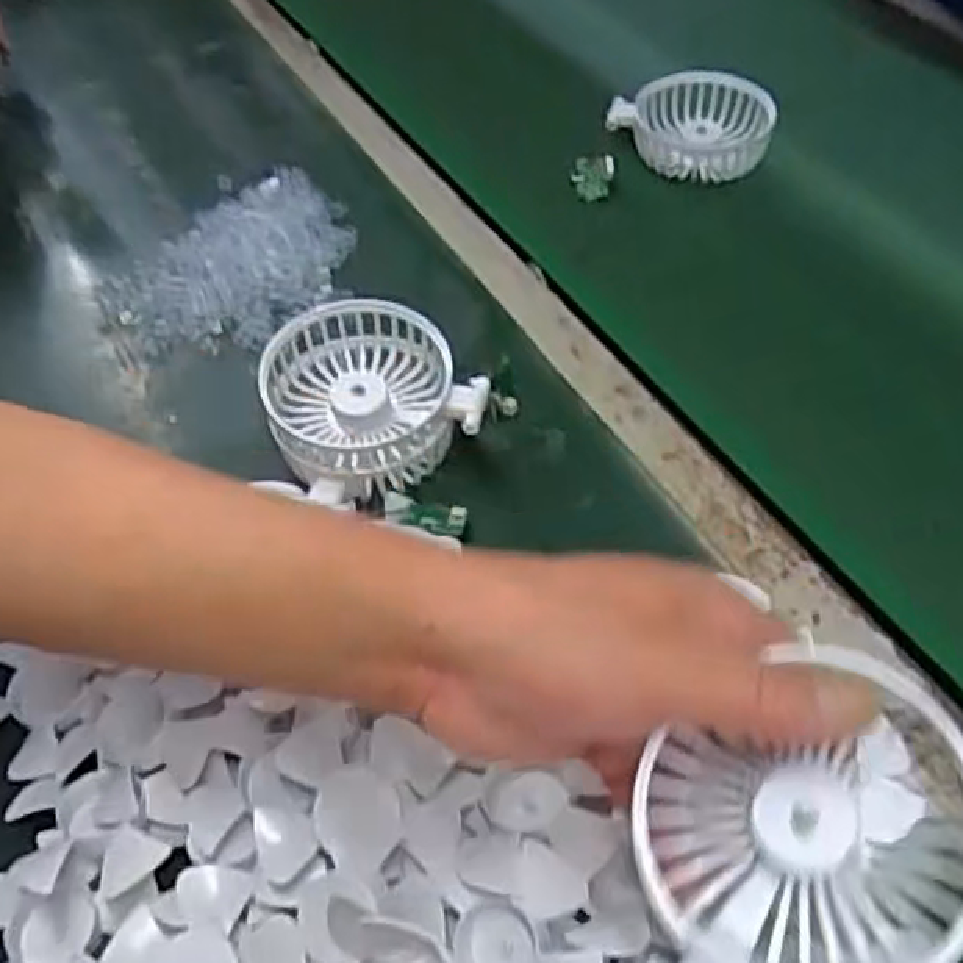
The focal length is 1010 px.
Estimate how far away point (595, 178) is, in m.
0.654
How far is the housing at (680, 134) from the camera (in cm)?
68.2
